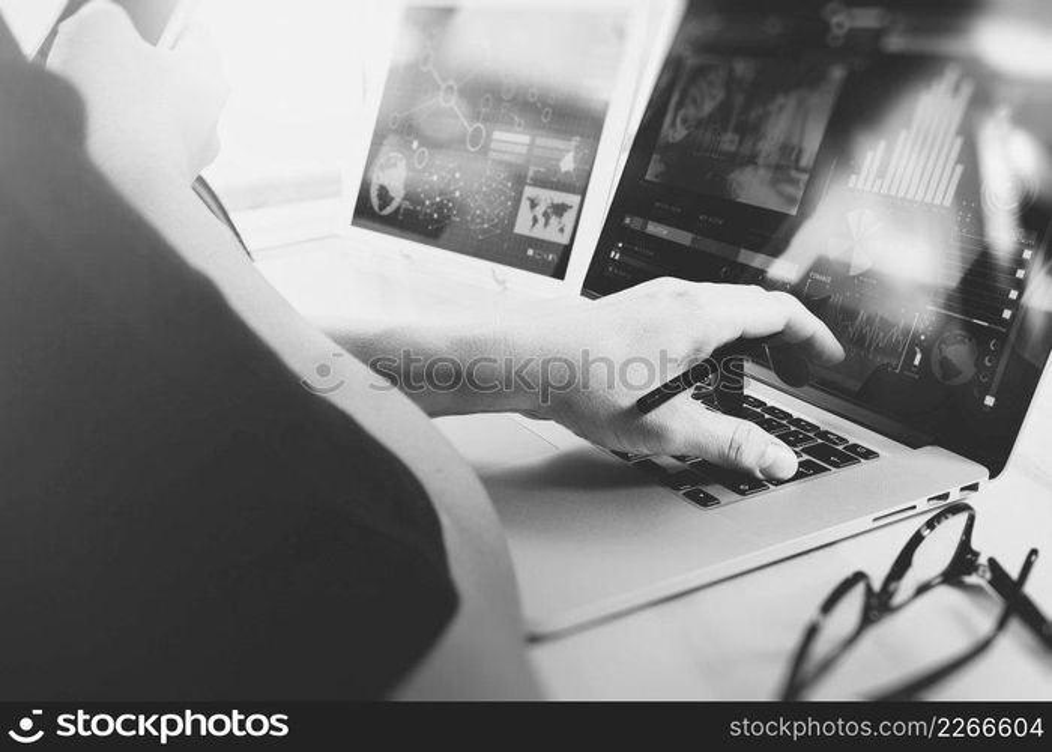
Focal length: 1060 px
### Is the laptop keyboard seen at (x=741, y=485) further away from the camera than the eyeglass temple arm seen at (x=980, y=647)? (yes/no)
yes

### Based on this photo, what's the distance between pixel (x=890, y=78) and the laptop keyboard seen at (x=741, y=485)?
approximately 29 cm

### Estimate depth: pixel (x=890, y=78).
approximately 69 cm

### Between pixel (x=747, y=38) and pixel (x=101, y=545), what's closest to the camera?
pixel (x=101, y=545)

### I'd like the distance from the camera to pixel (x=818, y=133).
approximately 72 cm

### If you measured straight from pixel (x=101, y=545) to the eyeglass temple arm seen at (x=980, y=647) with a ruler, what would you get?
approximately 42 cm

